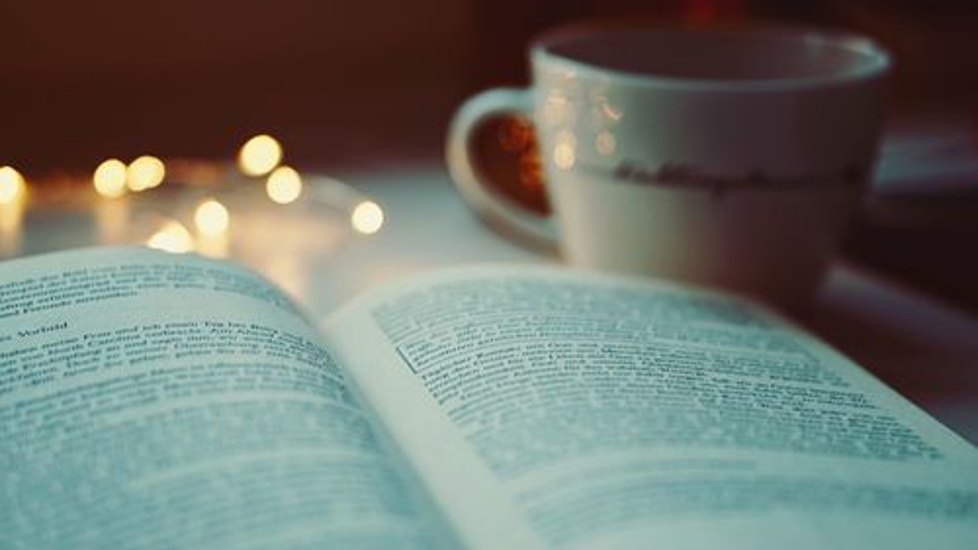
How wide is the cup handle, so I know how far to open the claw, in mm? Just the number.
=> 29
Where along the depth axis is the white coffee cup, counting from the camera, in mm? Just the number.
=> 482
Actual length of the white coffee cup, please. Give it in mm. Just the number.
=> 113
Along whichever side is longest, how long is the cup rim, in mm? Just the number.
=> 100
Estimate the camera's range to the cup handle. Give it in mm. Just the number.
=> 556
